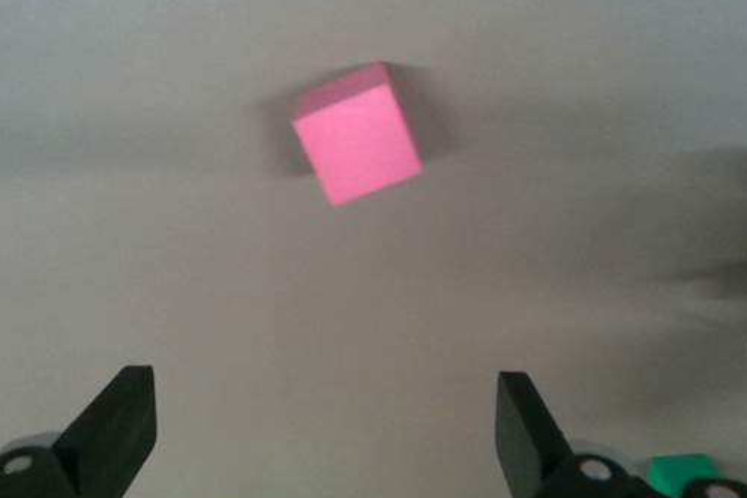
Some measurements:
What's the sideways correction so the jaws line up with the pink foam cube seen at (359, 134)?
Right 0.8 centimeters
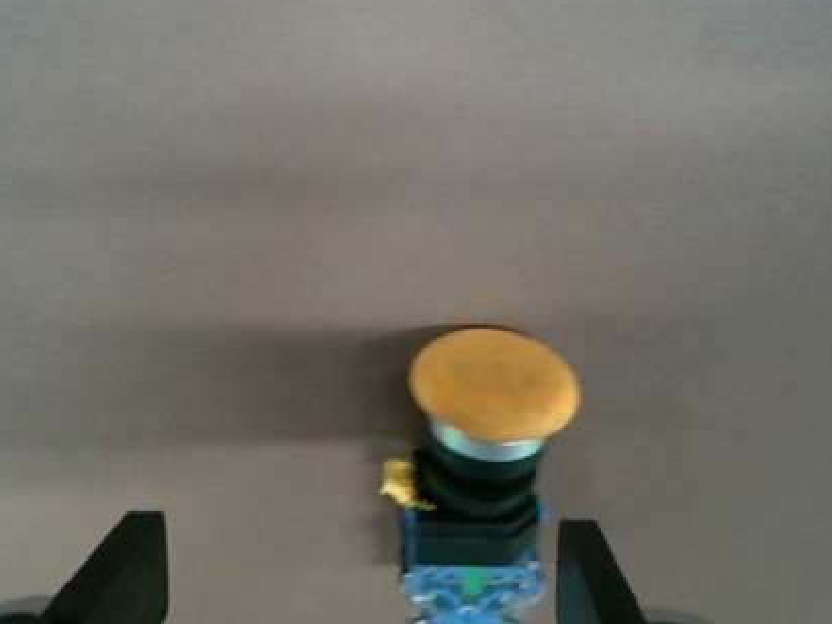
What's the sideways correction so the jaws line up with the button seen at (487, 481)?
Right 2.8 centimeters
